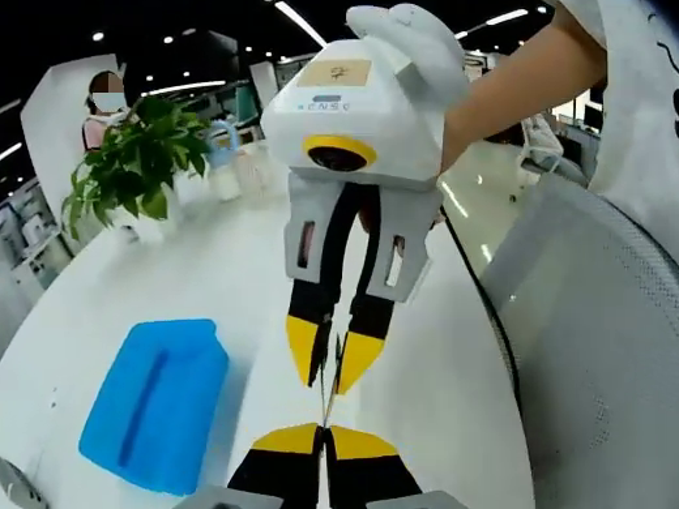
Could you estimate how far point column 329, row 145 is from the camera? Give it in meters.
Estimated at 0.090 meters.
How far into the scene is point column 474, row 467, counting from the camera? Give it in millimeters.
Its depth is about 140 millimeters.
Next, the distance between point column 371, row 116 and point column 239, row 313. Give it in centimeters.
Estimated: 29.3 centimeters.
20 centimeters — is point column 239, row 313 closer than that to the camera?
no
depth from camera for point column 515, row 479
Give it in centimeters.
Roughly 12.1 centimeters.
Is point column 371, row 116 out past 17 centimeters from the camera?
no
